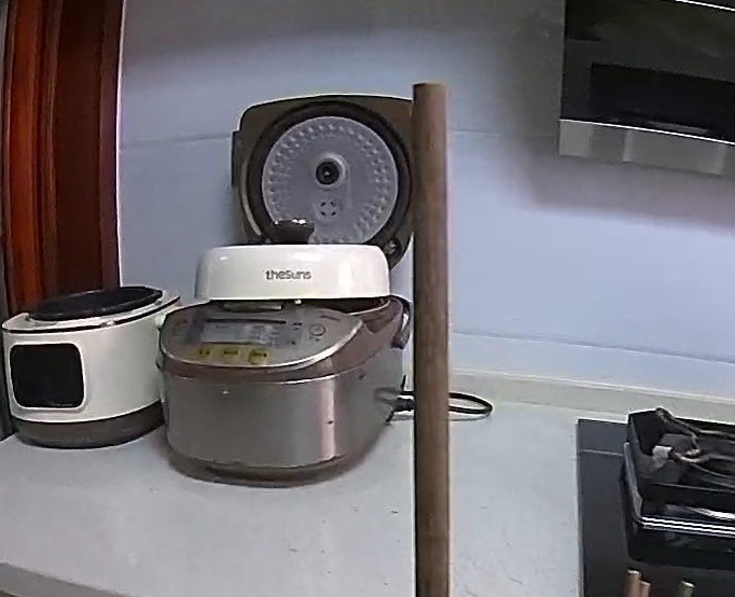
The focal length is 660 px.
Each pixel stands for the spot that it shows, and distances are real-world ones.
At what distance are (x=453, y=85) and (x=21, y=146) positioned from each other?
699mm

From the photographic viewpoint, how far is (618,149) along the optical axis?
81.6 cm

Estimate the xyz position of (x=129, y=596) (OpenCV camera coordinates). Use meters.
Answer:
(-0.206, 0.238, 0.493)

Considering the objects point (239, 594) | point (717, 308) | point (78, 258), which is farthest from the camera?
point (78, 258)

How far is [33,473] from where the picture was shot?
734 mm

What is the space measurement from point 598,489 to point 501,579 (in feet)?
0.692

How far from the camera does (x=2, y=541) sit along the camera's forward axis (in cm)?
57.3

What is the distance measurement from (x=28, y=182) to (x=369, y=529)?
83.4 centimetres

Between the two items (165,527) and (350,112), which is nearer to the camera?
(165,527)

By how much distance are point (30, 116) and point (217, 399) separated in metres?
0.689

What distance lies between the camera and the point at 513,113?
92.6 cm

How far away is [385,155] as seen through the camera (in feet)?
3.005

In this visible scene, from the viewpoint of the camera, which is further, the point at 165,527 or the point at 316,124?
the point at 316,124

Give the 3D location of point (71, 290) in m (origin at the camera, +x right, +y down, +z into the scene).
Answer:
(-0.525, -0.038, 1.110)

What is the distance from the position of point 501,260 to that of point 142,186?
0.616 m

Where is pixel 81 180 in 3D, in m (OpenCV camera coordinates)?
(-0.494, -0.227, 1.079)

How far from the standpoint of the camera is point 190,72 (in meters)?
1.053

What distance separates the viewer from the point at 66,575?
0.519 metres

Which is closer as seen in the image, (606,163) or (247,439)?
(247,439)

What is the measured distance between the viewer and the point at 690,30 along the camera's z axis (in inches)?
26.94

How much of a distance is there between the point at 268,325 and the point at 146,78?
2.119 feet

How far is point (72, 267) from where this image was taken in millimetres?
1104

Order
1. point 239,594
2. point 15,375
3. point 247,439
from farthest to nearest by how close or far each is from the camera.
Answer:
point 15,375 → point 247,439 → point 239,594
